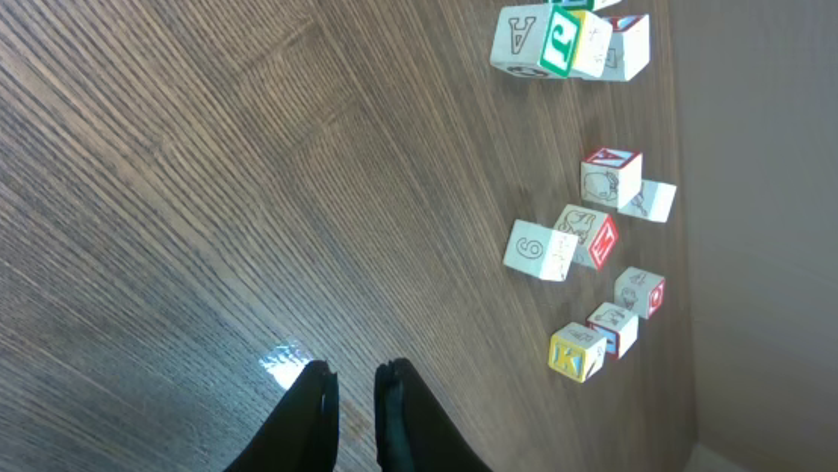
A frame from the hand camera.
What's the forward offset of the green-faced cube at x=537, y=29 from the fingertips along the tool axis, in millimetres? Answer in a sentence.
In the gripper's forward direction, the gap from the tips to the green-faced cube at x=537, y=29 measures 183 mm.

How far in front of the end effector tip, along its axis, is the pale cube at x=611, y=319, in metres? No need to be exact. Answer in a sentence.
The approach depth from the fingertips to the pale cube at x=611, y=319 is about 0.25 m.

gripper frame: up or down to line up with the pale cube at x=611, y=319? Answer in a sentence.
To aim directly at the pale cube at x=611, y=319, the end effector must shift, in its own frame, down.

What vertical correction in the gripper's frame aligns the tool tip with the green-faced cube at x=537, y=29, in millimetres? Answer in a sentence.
In gripper coordinates, the vertical correction needed to align with the green-faced cube at x=537, y=29 is 48 mm up.

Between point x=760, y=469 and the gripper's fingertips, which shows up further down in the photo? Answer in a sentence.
In the photo, point x=760, y=469 appears further down.

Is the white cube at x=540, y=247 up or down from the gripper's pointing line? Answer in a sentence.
In the gripper's frame, pointing straight at the white cube at x=540, y=247 requires the gripper to move down.

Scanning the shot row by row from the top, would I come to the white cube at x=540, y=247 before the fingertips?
Yes.

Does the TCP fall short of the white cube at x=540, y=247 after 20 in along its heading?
no

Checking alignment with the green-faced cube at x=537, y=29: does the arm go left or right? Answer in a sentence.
Aligning the TCP with the green-faced cube at x=537, y=29 requires a shift to the right.

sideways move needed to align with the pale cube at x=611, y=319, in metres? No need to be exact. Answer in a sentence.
The horizontal offset in the image from the tool tip to the pale cube at x=611, y=319 is 0.21 m right.

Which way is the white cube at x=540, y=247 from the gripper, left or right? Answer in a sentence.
From the hand's current position, the white cube at x=540, y=247 is to the right.

